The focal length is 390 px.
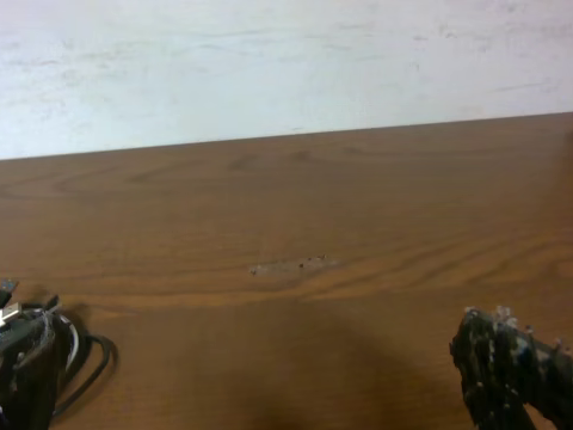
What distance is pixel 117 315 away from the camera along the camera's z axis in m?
0.31

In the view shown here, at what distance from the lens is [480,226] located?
1.349 feet

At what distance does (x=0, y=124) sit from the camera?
0.55 meters

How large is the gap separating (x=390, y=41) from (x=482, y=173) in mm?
225

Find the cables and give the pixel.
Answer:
(100, 360)

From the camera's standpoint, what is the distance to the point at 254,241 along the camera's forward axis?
395mm

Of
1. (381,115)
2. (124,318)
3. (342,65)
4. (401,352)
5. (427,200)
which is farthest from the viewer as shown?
(381,115)

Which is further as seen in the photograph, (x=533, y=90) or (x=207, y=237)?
(x=533, y=90)

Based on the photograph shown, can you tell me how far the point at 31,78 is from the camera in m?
0.52

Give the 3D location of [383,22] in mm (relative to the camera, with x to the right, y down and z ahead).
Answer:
(133, -267, 545)

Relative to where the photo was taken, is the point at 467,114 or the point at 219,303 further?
the point at 467,114

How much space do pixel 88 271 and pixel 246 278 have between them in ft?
0.51

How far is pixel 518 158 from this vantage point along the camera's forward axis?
1.745 ft

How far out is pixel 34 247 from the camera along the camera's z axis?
389mm

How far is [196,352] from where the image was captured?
0.29 m

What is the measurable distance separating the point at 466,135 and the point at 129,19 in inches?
19.93

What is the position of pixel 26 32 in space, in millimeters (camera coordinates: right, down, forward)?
(-350, -245, 488)

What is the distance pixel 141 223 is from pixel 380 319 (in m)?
0.27
